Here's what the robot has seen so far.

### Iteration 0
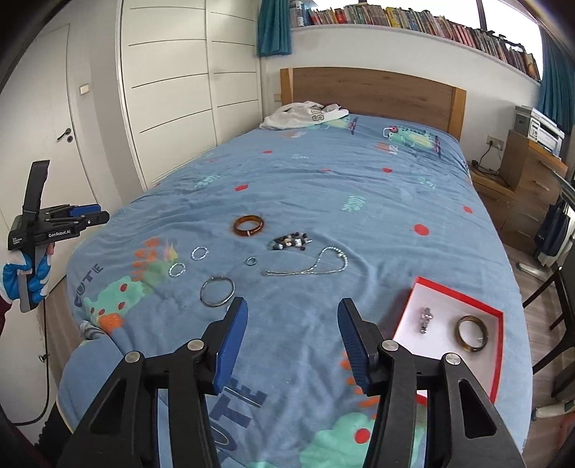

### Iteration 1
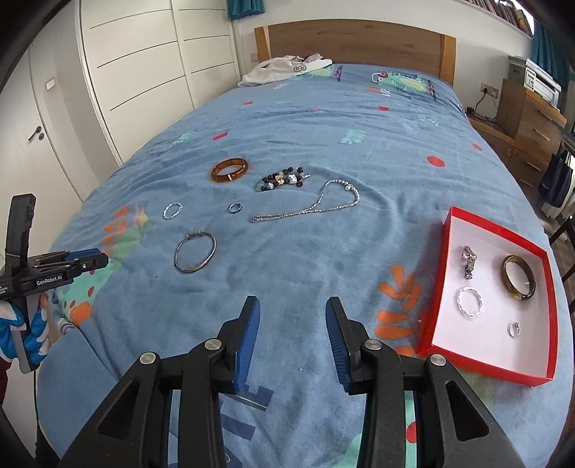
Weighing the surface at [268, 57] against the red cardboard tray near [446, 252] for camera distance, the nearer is the red cardboard tray near [446, 252].
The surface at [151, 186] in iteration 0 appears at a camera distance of 46 in.
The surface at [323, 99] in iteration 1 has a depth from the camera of 28 in.
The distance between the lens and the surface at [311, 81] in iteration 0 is 59 in.
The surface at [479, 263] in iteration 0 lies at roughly 16 in from the camera.
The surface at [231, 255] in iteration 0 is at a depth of 18 in.
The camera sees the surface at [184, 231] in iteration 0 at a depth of 21 in.
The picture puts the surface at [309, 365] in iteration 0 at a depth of 11 in.
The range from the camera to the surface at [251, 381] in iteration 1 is 7 in.
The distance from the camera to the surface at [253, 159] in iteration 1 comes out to 17 in.
